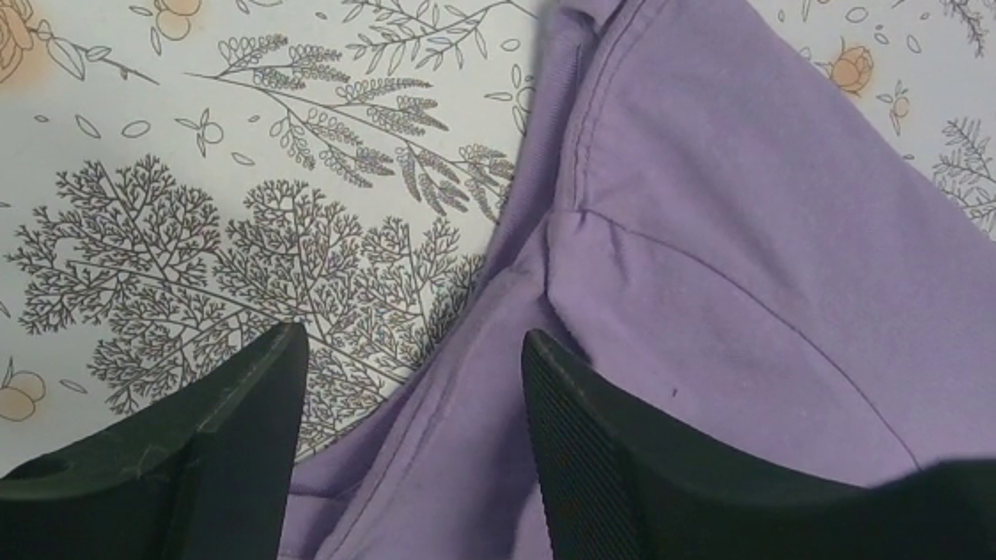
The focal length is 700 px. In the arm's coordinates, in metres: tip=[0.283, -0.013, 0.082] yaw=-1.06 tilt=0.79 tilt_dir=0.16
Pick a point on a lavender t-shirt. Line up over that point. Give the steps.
Lavender t-shirt: pixel (715, 227)
Going straight down, the gripper lands at: (340, 287)
Offset right in the image ≈ 0.135 m
Offset up in the image ≈ 0.015 m
Image right, in the arm's axes = (cos(yaw), sin(yaw)) = (cos(-1.06), sin(-1.06)) = (0.489, -0.872)
Image up, in the arm's axes = (-sin(yaw), cos(yaw)) = (0.872, 0.489)
Move = offset right × image right + offset up × image up = 0.135 × (0.489, -0.872) + 0.015 × (0.872, 0.489) = (0.079, -0.110) m
New position = tip + move = (0.283, -0.013) + (0.079, -0.110) = (0.362, -0.123) m
Distance to move = √(0.079² + (-0.110)²) = 0.135 m
Lined up before moving (within 0.02 m)? 0.135 ≥ 0.02, so no
